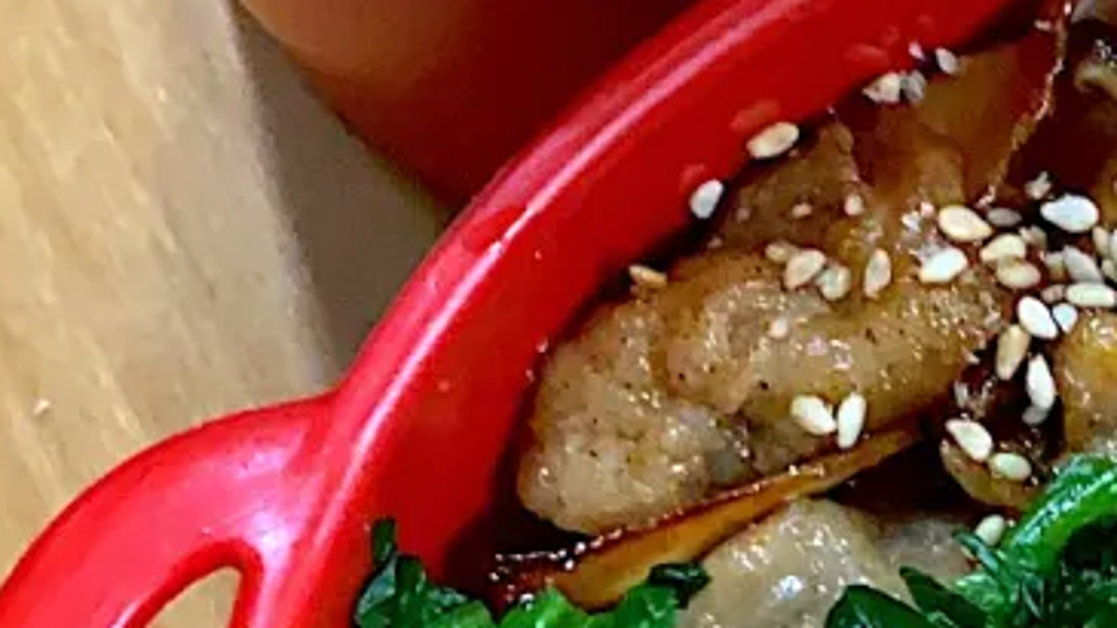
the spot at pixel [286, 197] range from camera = 40.5 centimeters
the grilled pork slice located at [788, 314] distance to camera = 36.1 centimeters
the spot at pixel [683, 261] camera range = 36.6 centimeters
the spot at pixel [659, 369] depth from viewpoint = 36.0 centimeters
